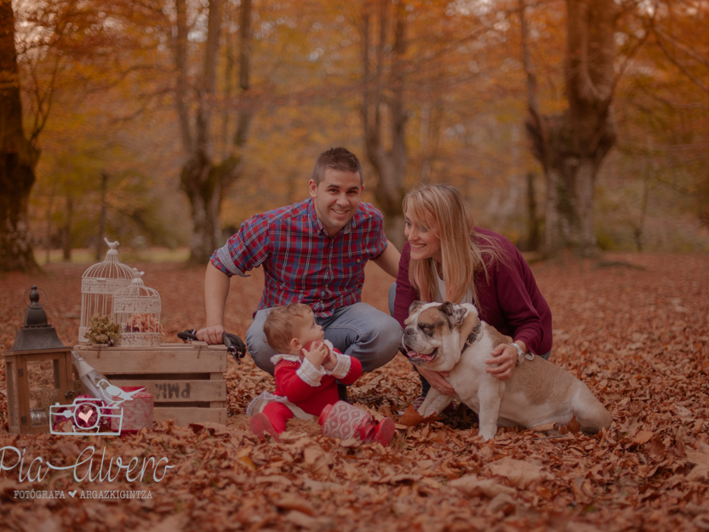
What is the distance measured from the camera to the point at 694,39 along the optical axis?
49.1 feet

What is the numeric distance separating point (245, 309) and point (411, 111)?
1437cm

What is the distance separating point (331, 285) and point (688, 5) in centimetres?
1400

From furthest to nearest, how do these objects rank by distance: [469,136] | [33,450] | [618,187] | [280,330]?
[469,136] → [618,187] → [280,330] → [33,450]

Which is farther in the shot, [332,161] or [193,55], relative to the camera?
[193,55]

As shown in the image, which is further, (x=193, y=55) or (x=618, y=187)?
(x=618, y=187)

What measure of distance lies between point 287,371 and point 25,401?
1515 millimetres

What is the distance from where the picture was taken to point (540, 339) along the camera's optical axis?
402cm

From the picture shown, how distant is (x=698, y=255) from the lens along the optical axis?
17627 millimetres

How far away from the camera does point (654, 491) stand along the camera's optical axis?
2898 mm

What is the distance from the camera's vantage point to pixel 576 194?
48.1 feet

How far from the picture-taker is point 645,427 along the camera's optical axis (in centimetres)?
391

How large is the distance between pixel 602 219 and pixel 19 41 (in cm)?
2215

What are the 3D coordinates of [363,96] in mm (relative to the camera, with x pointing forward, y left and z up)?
(19140, -320, 5684)

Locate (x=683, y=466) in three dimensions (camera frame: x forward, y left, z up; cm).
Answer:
(321, -189, -115)

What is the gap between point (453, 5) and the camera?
15.2 m

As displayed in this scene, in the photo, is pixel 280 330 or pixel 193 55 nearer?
pixel 280 330

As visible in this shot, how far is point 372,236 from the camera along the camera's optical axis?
189 inches

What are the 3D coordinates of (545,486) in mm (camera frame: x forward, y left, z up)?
(2977, -1006, -1163)

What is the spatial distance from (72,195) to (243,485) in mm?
22959

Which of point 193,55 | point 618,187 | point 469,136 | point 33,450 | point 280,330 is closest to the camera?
point 33,450

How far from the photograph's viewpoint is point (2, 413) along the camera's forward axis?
3.98 meters

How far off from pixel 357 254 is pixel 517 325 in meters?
1.43
